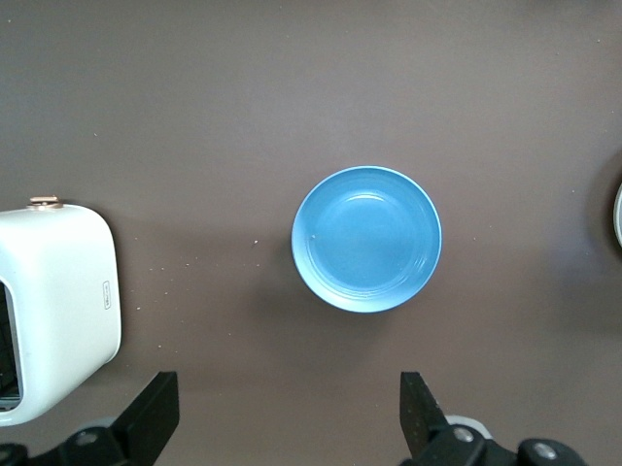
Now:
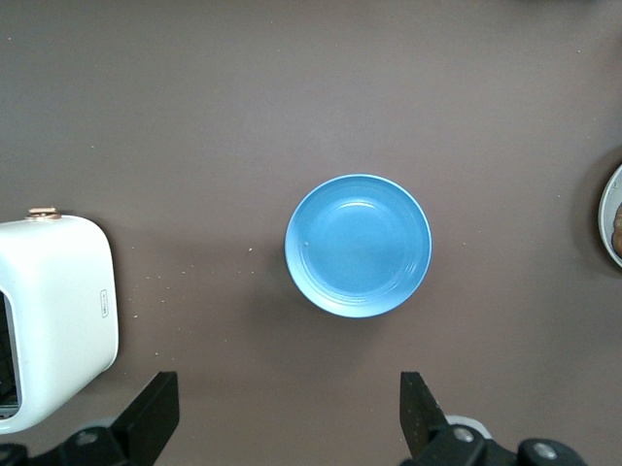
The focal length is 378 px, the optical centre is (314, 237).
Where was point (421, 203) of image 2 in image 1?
[431, 196]
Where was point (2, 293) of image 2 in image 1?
[2, 284]
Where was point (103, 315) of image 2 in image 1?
[106, 306]
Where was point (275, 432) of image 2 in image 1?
[279, 427]
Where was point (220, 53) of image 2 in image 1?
[227, 39]
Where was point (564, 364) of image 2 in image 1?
[573, 362]
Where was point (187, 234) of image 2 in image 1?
[191, 225]
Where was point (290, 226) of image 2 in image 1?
[297, 219]
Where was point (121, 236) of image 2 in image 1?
[124, 226]
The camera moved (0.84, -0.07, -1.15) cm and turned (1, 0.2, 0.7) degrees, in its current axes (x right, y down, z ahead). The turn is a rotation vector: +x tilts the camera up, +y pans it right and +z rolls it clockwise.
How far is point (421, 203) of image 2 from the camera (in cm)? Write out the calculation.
Match in image 1: (431, 196)
Lens distortion: small
Without the rotation = (431, 196) rotated by (-1, -0.2, -0.7) degrees = (429, 201)
Shift in x = 429 − 421 = 8 px, too small to triangulate
Depth ≈ 52.7 cm
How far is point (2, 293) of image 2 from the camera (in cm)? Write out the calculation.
Match in image 1: (2, 284)
Lens distortion: small
Without the rotation = (2, 284) rotated by (-1, -0.2, -0.7) degrees = (0, 295)
Shift in x = 0 − 2 = -2 px, too small to triangulate
Depth ≈ 38.4 cm
